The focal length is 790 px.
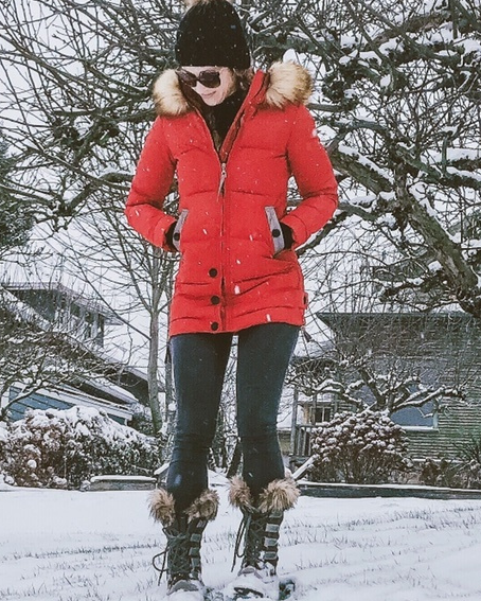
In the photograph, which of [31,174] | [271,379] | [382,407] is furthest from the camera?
[382,407]

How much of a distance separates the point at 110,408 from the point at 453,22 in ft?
67.1

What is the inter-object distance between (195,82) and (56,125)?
3.29 m

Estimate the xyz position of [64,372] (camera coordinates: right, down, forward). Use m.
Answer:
(-3.57, 1.45, 16.24)

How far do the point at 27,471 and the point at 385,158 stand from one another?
1107 centimetres

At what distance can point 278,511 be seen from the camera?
2860mm

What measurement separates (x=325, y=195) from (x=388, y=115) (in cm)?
316

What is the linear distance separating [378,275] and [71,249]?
798 centimetres

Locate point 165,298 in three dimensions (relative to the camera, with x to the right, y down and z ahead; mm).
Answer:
(-1528, -46, 16370)

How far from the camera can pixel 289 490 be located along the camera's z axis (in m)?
2.87

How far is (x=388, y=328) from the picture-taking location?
58.3ft

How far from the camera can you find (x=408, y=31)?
5.91 metres

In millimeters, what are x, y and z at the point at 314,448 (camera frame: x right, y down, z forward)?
(1446, 2903, 15593)

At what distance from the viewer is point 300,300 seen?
2921 millimetres

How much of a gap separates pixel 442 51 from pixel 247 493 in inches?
176

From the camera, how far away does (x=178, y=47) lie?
3.00m

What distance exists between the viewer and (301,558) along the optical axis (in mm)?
3730

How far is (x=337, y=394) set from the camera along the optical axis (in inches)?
768

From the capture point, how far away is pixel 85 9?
18.1ft

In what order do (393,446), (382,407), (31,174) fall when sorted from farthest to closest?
(382,407), (393,446), (31,174)

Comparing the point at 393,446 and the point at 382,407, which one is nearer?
the point at 393,446

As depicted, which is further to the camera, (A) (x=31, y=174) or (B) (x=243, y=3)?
(A) (x=31, y=174)

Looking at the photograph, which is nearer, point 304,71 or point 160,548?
point 304,71
